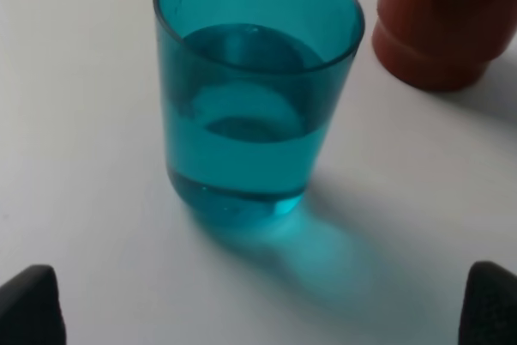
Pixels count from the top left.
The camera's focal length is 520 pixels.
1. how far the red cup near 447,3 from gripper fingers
Around 201 mm.
